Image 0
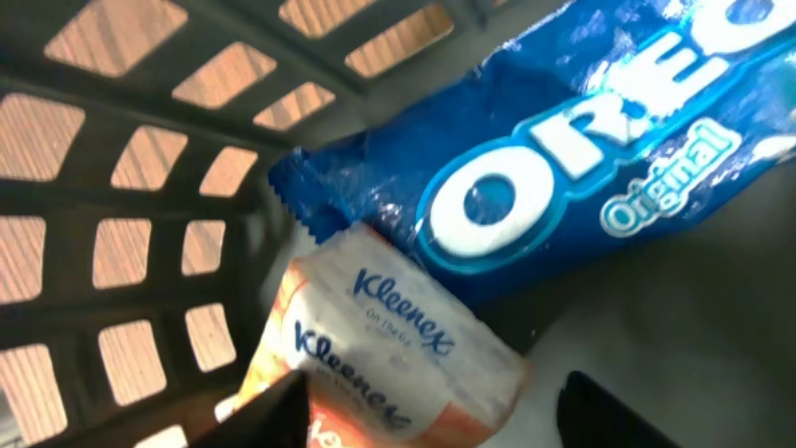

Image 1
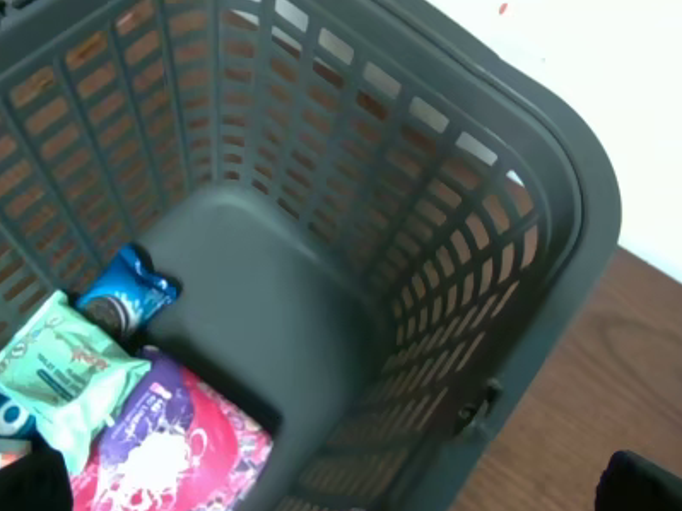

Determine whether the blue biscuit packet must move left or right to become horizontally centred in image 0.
Left

